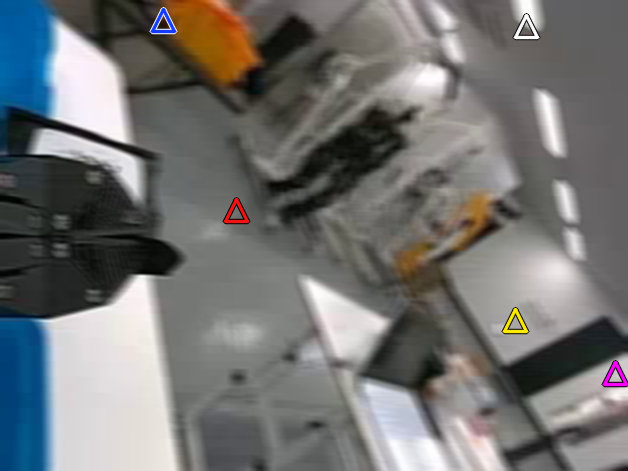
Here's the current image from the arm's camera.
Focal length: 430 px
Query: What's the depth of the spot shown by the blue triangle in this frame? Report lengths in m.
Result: 1.37
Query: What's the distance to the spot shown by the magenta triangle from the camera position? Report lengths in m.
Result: 7.82
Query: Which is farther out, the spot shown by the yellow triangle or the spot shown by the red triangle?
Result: spot shown by the yellow triangle
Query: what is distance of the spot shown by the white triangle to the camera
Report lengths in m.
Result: 4.21
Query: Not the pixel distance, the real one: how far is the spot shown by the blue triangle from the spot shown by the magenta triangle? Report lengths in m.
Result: 9.16
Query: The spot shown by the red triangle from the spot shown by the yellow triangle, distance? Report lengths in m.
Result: 7.38
